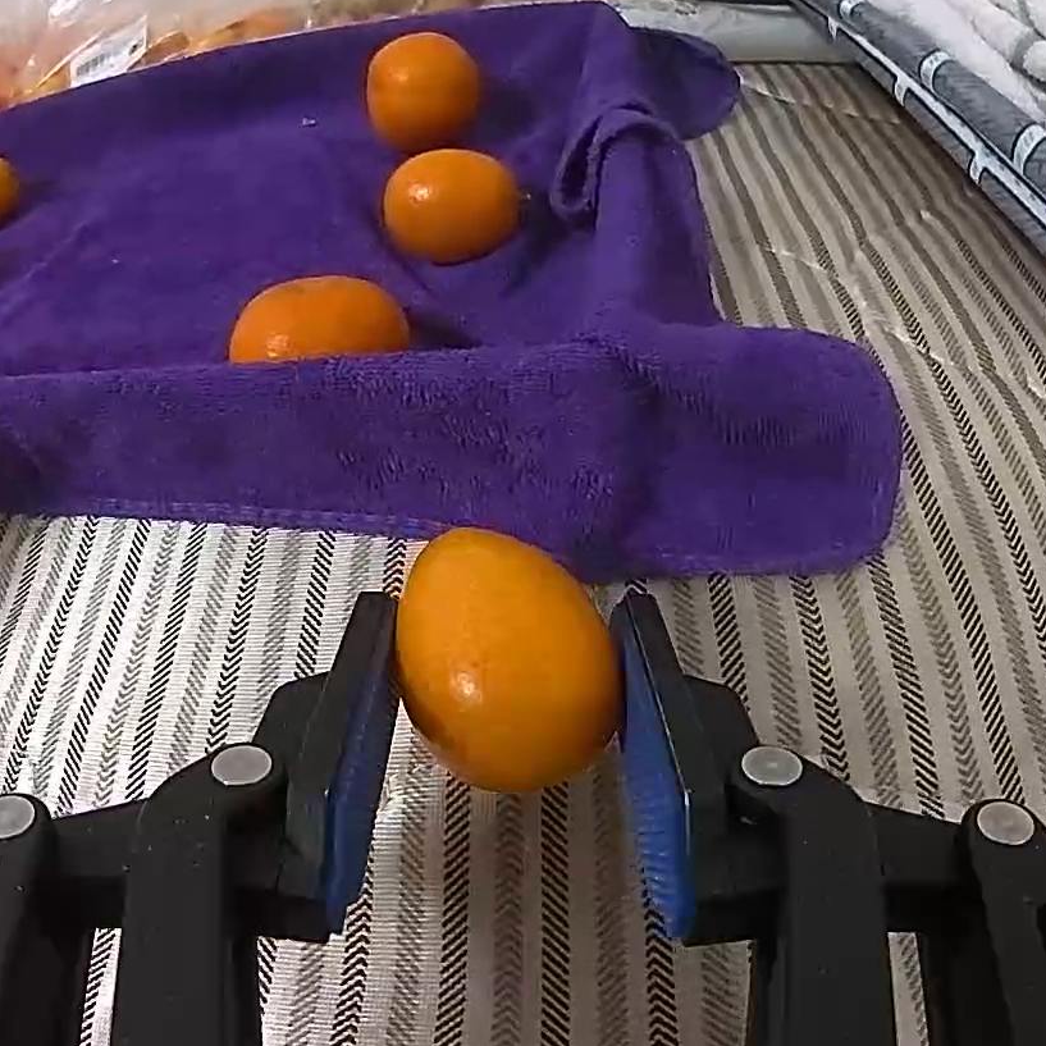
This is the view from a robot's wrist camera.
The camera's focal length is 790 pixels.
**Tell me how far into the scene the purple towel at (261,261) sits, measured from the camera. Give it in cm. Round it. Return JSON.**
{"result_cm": 23}

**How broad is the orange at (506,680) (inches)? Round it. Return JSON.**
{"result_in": 1}

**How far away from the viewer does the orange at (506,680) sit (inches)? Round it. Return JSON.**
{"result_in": 4}

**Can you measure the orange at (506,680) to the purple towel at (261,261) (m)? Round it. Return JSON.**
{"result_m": 0.17}

